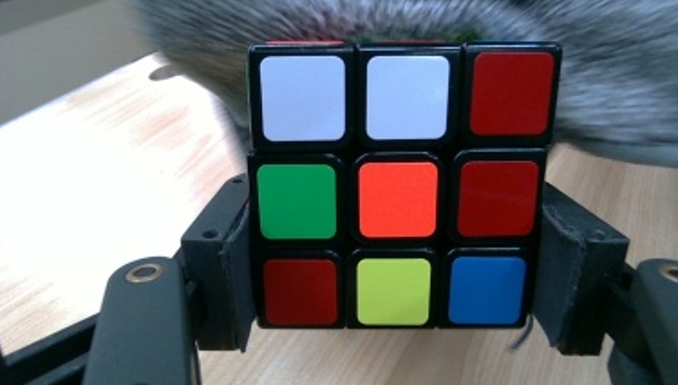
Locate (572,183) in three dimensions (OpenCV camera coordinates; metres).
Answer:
(0.123, -0.005, 0.204)

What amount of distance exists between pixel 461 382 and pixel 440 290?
2.94 inches

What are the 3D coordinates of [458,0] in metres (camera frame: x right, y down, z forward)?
(0.032, -0.052, 0.105)

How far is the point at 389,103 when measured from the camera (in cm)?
7.6

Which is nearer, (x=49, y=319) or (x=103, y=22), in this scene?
(x=49, y=319)

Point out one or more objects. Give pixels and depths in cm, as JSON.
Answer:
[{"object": "colour-tiled puzzle cube", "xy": [398, 187], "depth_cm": 8.0}]

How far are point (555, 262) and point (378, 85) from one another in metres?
0.047

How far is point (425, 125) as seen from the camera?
0.253ft

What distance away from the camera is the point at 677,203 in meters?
0.182

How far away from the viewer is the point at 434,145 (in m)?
0.078

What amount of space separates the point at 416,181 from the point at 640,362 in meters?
0.047

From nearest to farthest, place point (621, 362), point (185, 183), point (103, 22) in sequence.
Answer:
point (621, 362) < point (185, 183) < point (103, 22)

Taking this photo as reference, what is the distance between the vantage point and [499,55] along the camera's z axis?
0.074 metres

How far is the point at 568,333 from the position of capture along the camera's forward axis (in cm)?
7.1

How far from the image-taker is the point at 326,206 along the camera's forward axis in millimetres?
82

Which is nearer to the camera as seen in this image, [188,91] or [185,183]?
[185,183]

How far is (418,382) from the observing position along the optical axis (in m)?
0.142
